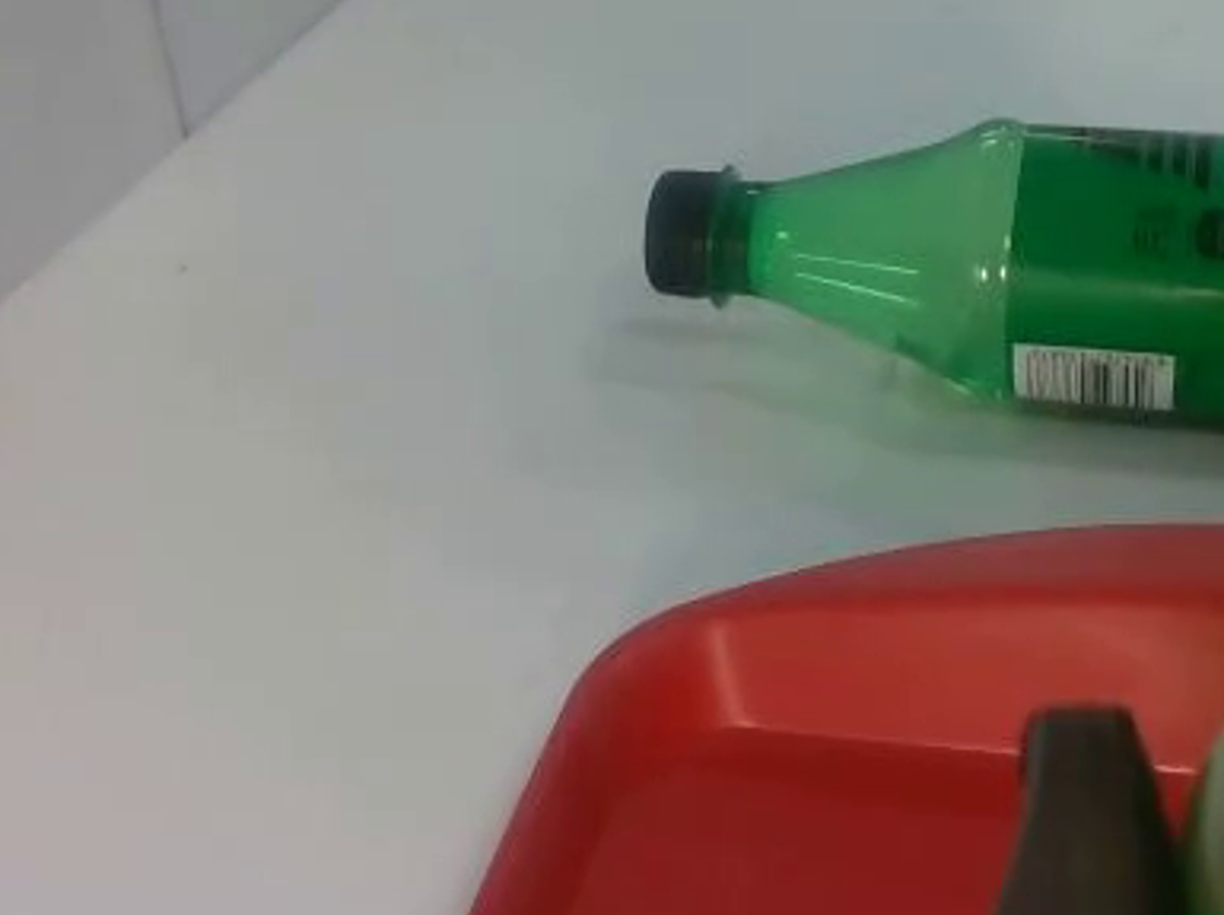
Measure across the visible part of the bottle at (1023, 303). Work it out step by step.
Actual size: about 5.7 cm
Edges: (1015, 398), (1039, 129)
Size in the image = sqrt((1039 - 1015)^2 + (398 - 129)^2) = 270 px
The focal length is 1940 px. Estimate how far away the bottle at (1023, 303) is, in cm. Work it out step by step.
Depth = focal length * actual size / size in the image = 1940 * 5.7 / 270 = 41.0 cm
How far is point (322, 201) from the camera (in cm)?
52.2
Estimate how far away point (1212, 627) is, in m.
0.322
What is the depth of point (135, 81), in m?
0.528
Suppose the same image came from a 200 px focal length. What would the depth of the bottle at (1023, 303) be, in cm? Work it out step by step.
Depth = focal length * actual size / size in the image = 200 * 5.7 / 270 = 4.2 cm
